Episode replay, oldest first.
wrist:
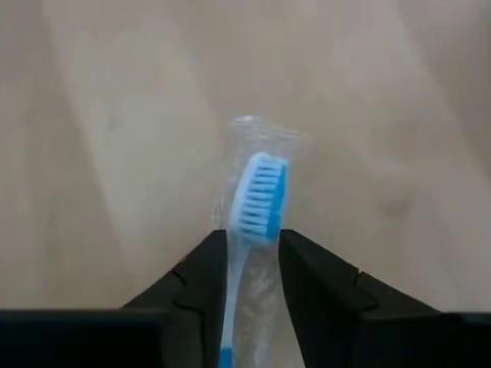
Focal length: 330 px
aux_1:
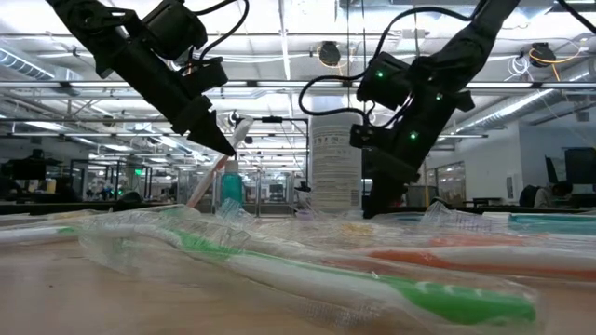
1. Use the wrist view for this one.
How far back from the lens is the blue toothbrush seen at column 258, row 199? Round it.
The blue toothbrush seen at column 258, row 199 sits about 11 centimetres away.
